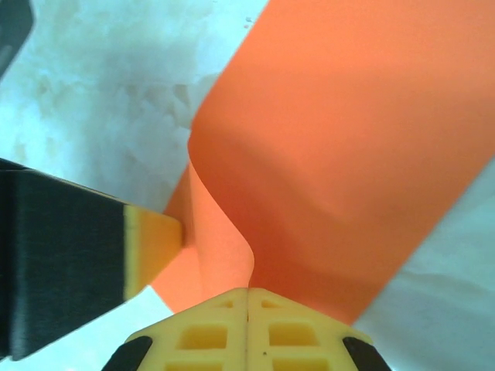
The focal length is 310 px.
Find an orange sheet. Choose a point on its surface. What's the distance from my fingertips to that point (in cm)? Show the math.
Where the fingertips would meet: pixel (249, 303), depth ≈ 9.3 cm
Orange sheet: pixel (344, 127), depth ≈ 10.7 cm
Forward = object depth − fingertip depth = 10.7 − 9.3 = 1.4 cm
Right of the fingertips ≈ 3.3 cm
Down from the fingertips ≈ -5.7 cm
Total distance = √(forward² + right² + down²) = √(1.4² + 3.3² + (-5.7)²) = 6.7 cm
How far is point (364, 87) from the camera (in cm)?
10.4
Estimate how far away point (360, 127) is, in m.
0.104
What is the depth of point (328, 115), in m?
0.110
